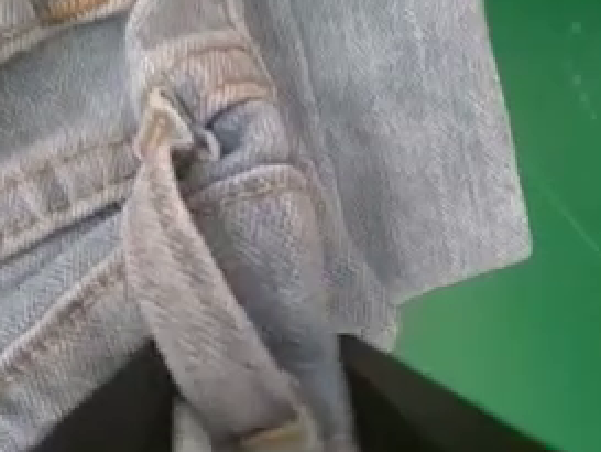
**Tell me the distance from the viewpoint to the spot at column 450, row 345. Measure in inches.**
8.5 in

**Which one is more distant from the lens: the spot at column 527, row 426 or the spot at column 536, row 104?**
the spot at column 527, row 426

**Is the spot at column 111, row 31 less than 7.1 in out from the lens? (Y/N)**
Y

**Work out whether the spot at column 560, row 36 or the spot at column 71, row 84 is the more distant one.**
the spot at column 560, row 36

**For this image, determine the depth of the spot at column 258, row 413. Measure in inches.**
3.7 in

